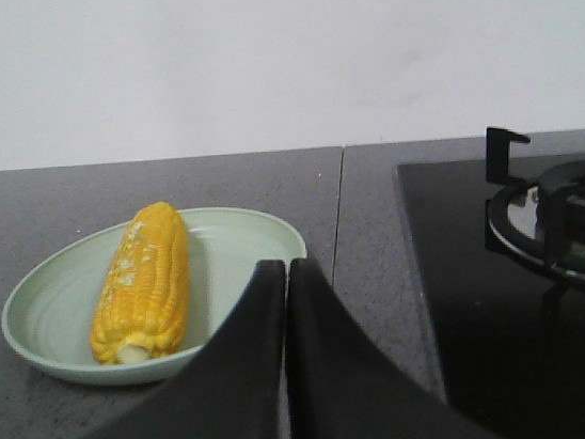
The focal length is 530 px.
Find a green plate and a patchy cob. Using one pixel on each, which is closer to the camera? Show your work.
Green plate: pixel (236, 248), depth: about 38.1 cm
Patchy cob: pixel (144, 280), depth: about 30.8 cm
Compare the depths: 30.8 < 38.1
Answer: patchy cob
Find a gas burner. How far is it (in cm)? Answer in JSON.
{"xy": [576, 216], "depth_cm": 34.9}
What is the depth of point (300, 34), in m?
0.63
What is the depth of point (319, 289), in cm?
10.0
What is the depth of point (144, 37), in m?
0.65
